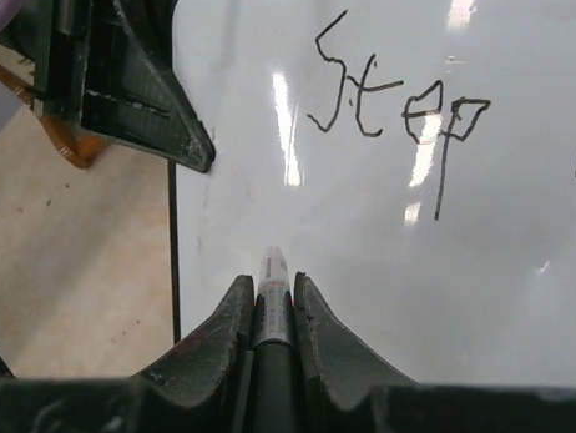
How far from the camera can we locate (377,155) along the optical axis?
21.9 cm

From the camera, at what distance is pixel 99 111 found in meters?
0.28

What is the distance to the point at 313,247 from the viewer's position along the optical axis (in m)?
0.25

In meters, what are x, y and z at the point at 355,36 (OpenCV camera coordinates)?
(0.030, -0.078, 0.213)

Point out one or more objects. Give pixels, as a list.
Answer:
- marker (272, 272)

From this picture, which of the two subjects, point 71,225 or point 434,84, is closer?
point 434,84

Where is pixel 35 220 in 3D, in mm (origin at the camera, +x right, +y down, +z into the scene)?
(-278, 4, 536)

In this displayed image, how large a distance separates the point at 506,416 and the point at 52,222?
0.56 m

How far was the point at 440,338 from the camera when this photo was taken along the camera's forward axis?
22.1cm

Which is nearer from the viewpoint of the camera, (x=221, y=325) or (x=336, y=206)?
(x=221, y=325)

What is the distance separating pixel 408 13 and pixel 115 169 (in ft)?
1.31

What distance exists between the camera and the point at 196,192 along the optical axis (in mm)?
280

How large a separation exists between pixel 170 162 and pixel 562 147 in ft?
0.66

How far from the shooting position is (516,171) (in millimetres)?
191

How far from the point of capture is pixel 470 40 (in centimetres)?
19.0

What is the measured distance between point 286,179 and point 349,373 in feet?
0.57

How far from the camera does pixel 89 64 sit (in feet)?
0.86

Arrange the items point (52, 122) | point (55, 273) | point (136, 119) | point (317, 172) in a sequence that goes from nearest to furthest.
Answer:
point (317, 172)
point (136, 119)
point (55, 273)
point (52, 122)
